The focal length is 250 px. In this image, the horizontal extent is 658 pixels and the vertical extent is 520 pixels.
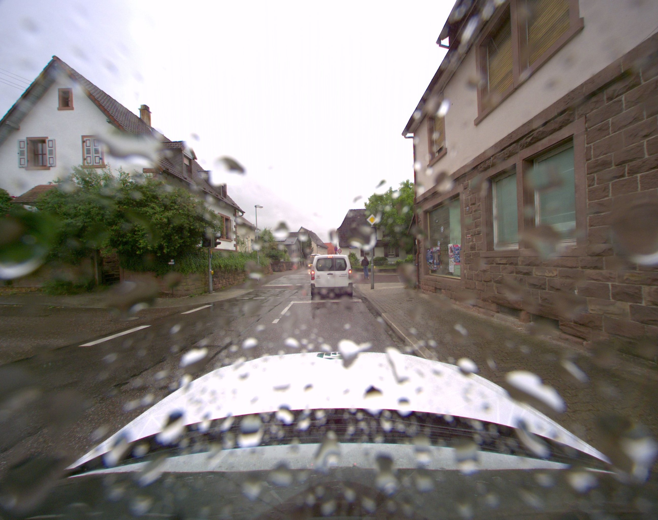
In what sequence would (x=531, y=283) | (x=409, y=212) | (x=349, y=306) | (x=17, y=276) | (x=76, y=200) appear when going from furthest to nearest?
(x=409, y=212)
(x=17, y=276)
(x=76, y=200)
(x=349, y=306)
(x=531, y=283)

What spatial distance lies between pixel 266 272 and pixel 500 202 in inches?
872

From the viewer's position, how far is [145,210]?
31.7ft

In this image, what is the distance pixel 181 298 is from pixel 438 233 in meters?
10.8

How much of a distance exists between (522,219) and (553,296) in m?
1.49

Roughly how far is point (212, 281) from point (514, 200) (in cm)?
1284

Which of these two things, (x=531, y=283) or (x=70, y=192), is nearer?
(x=531, y=283)

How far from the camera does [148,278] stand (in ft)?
36.7

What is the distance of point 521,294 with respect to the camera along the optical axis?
462cm

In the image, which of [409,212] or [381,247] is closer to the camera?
[409,212]

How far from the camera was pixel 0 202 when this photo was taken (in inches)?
447

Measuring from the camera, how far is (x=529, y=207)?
459 cm

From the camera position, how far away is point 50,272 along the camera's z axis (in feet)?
36.0

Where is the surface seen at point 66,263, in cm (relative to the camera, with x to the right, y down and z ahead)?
(-1195, 22, 1104)

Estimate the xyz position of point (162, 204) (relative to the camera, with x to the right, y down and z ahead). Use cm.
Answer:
(-714, -224, 1027)

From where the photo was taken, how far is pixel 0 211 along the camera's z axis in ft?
37.2

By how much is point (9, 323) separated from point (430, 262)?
10.7 meters

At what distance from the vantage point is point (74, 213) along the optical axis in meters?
8.70

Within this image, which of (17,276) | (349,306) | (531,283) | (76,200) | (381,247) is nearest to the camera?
(531,283)

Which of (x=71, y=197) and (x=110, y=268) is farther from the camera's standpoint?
(x=110, y=268)

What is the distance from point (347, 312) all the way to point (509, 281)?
6097mm

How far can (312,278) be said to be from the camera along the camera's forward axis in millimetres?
10111

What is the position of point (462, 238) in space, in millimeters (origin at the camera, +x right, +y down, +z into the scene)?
(3508, -546, 6711)
